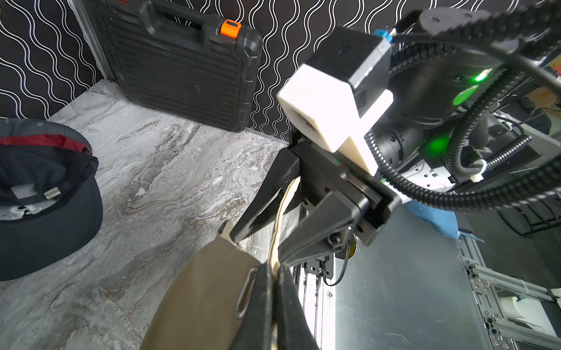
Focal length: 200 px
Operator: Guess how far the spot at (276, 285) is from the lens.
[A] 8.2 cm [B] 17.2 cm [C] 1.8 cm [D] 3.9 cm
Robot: [A] 8.2 cm
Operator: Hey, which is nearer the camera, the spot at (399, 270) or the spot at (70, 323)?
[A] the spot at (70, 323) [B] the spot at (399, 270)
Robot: [A] the spot at (70, 323)
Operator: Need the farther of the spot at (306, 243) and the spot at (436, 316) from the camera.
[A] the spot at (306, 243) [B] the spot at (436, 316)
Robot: [B] the spot at (436, 316)
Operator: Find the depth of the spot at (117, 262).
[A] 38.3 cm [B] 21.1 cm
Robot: [A] 38.3 cm
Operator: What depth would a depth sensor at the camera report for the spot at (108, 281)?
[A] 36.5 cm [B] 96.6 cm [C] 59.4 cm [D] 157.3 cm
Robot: [A] 36.5 cm
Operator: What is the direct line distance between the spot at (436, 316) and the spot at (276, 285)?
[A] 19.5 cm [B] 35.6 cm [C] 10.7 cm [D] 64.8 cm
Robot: [D] 64.8 cm
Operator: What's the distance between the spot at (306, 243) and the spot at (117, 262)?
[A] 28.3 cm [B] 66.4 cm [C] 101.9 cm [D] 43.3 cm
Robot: [D] 43.3 cm
